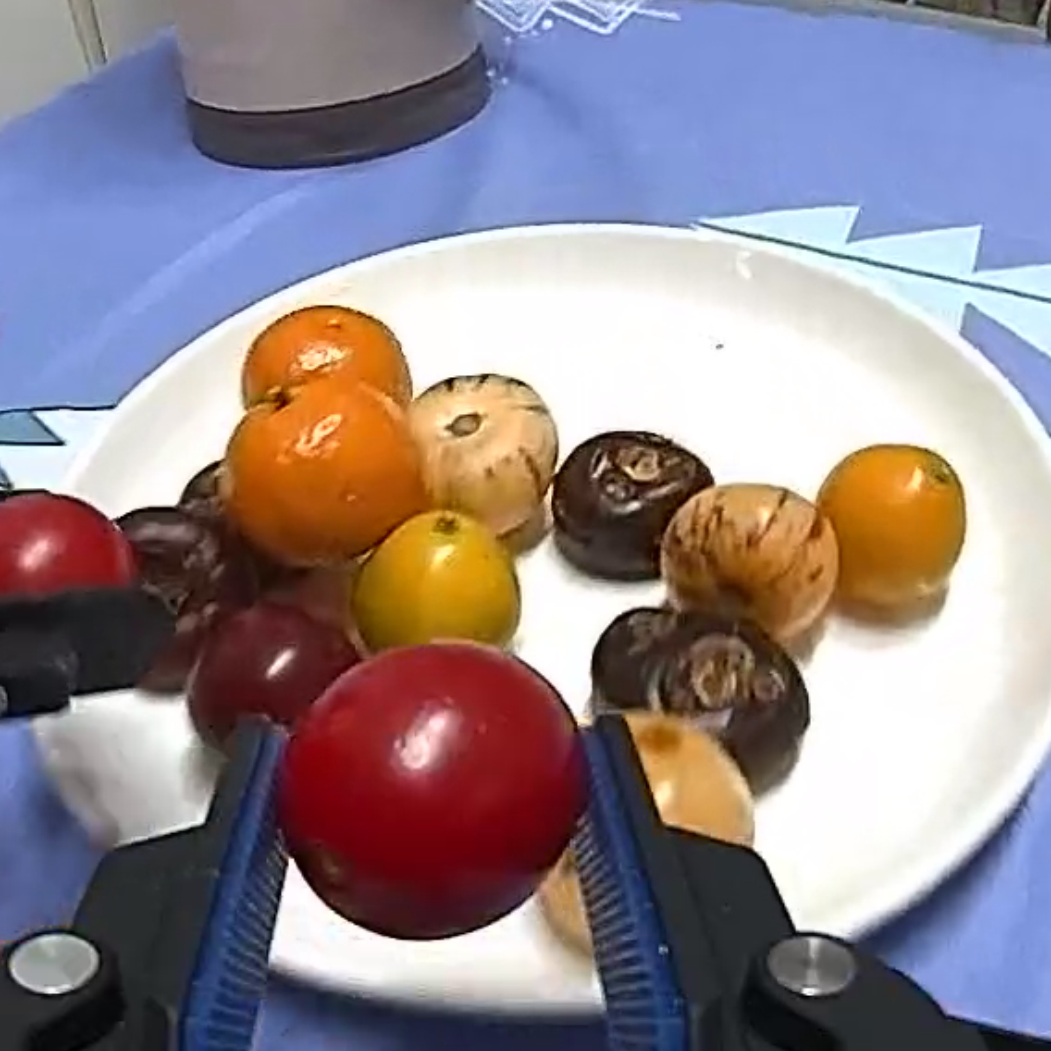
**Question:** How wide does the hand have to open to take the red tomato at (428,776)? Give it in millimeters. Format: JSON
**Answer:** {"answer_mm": 31}

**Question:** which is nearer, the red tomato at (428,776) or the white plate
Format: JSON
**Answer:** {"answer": "red tomato"}

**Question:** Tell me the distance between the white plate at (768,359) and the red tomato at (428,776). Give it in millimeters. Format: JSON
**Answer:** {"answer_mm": 262}

